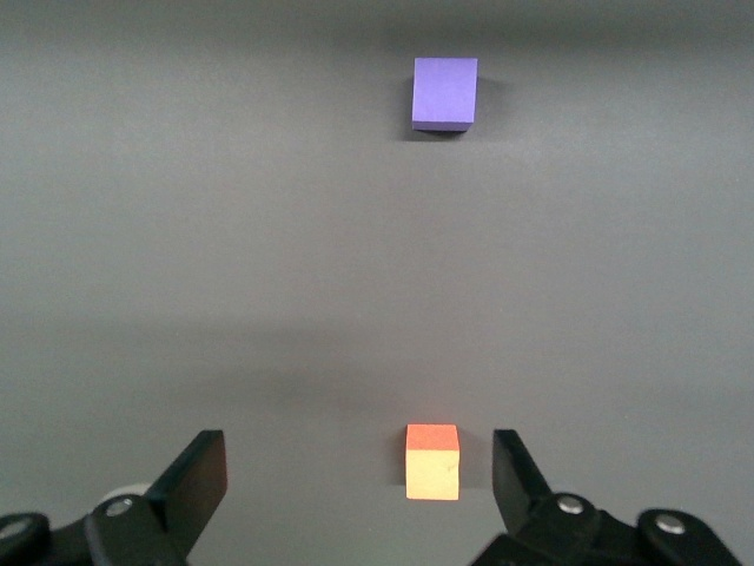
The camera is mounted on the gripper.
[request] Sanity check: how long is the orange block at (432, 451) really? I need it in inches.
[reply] approx. 3.3 in
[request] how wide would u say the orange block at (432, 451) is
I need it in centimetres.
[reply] approx. 5.9 cm
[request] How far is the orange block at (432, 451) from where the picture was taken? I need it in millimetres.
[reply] approx. 518 mm
